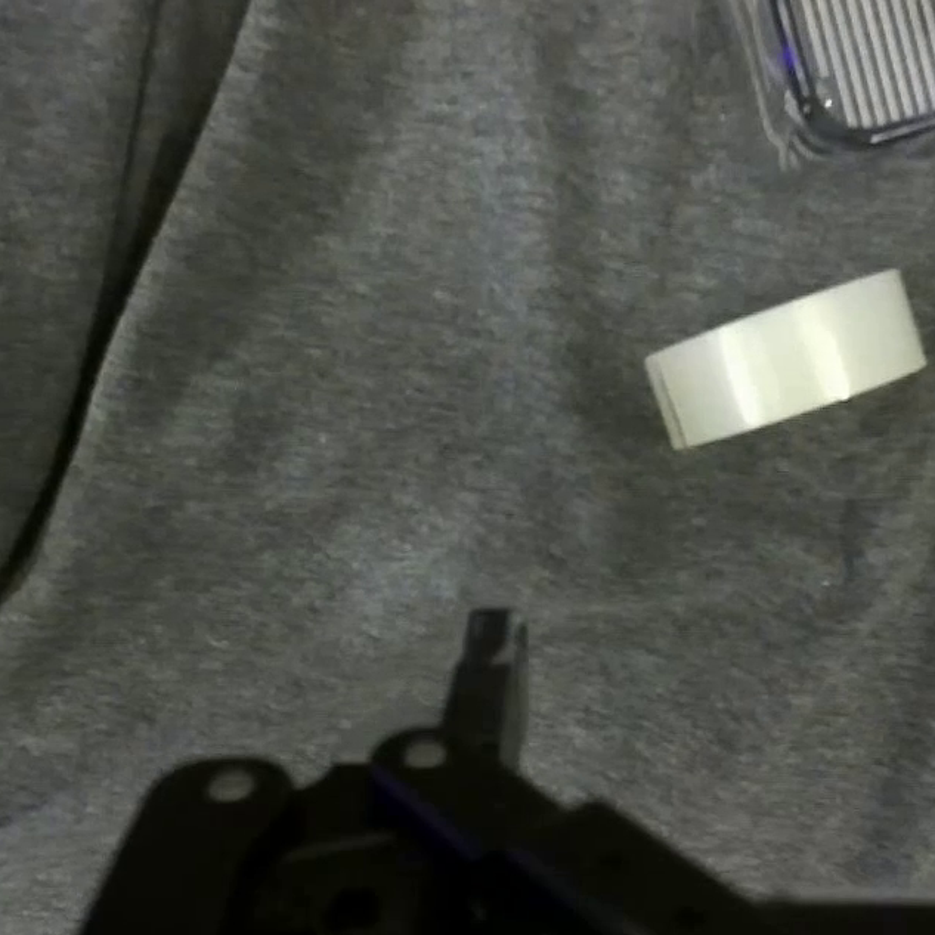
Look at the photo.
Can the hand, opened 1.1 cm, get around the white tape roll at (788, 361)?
no
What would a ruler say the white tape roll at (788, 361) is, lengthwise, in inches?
around 2.2 in
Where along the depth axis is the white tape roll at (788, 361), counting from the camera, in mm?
around 210 mm
